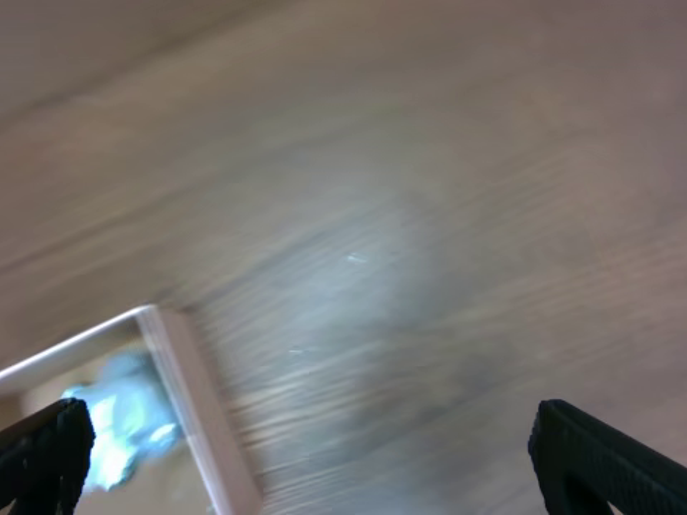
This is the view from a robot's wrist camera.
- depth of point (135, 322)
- 37.7 cm.
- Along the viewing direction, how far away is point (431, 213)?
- 45.7 cm.
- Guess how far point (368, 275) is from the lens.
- 44.8 cm.
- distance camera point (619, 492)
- 7.3 cm.
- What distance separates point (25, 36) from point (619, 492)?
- 66.2 cm.
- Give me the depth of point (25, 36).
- 50.3 cm.
